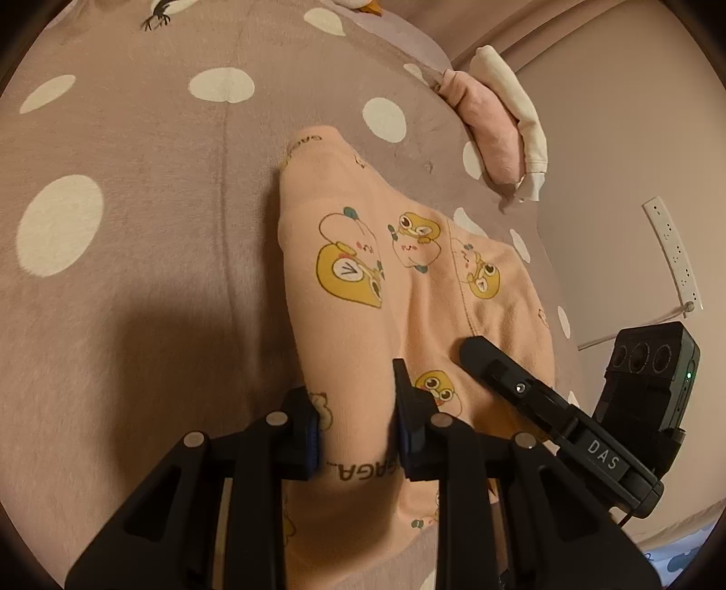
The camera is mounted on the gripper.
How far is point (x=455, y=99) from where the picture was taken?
32.0 cm
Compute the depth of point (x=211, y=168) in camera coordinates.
13.5 cm
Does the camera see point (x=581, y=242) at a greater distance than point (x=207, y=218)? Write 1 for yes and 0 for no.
1
